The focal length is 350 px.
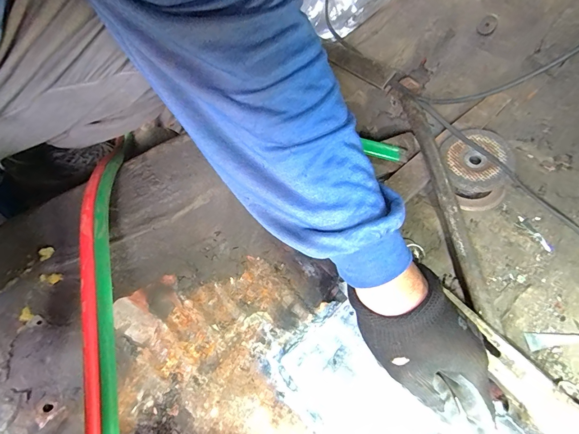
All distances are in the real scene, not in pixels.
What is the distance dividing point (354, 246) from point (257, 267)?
11.67 inches

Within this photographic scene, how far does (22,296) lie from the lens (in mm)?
369

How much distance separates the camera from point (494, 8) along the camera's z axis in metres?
0.536

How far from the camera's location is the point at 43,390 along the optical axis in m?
0.408

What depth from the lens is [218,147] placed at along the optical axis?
27.1cm

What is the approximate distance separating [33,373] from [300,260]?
355 mm

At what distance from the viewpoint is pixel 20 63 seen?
325 mm

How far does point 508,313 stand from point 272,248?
313 mm

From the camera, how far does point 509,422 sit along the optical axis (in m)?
0.335

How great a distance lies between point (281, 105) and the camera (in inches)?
9.70

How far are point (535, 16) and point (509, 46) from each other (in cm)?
4.5

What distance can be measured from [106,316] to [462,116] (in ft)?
1.740

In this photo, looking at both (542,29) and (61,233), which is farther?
(542,29)

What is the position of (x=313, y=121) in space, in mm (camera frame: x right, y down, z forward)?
(17, -69, 250)

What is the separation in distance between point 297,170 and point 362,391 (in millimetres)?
314

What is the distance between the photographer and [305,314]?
488 millimetres

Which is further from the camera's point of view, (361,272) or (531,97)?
(531,97)

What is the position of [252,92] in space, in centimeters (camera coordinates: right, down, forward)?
(-2.7, -8.9, 24.7)

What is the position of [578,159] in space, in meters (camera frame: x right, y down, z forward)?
(0.391, -0.078, 0.470)

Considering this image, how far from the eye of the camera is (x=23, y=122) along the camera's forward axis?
14.85 inches

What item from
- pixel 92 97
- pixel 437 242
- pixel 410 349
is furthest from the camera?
pixel 437 242

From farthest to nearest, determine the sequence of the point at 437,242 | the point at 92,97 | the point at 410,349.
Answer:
the point at 437,242 > the point at 92,97 > the point at 410,349

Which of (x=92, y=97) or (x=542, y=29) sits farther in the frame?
(x=542, y=29)
